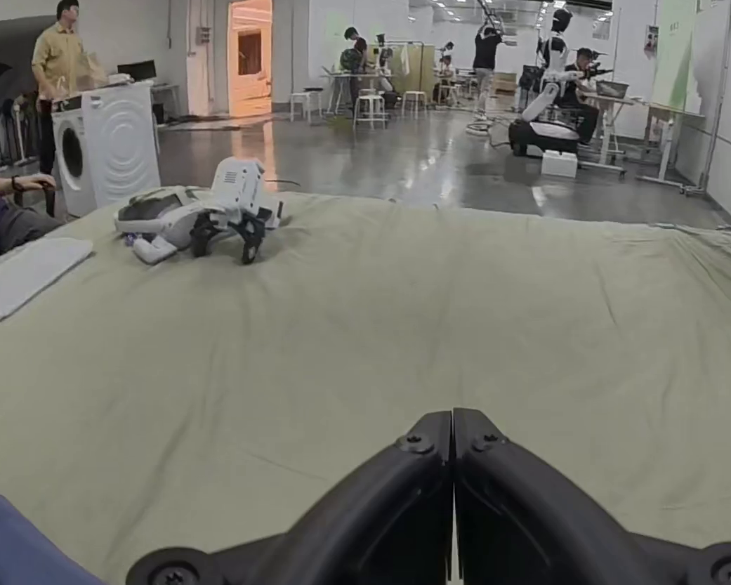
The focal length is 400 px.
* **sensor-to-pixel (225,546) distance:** 0.30 m
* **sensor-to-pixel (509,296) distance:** 0.60 m
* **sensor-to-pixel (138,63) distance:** 5.58 m
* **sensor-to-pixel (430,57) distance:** 5.74 m
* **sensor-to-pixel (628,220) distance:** 2.09 m
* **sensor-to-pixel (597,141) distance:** 3.64 m
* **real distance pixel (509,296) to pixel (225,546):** 0.51 m
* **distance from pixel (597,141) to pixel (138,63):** 7.28 m
